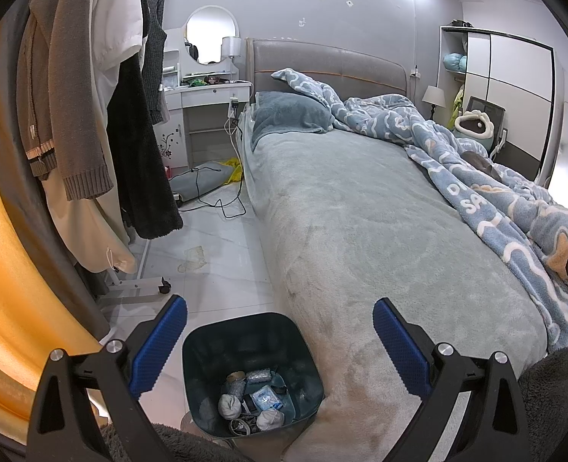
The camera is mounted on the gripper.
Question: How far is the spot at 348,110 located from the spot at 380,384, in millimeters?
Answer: 1264 millimeters

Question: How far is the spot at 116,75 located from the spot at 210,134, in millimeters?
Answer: 1472 millimeters

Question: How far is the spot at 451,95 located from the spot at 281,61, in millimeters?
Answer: 2128 millimeters

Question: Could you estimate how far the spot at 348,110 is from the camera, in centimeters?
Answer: It's 112.6 centimeters away.

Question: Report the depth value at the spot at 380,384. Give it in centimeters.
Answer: 19.6 centimeters, roughly.

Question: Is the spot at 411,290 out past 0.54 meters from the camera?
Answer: no

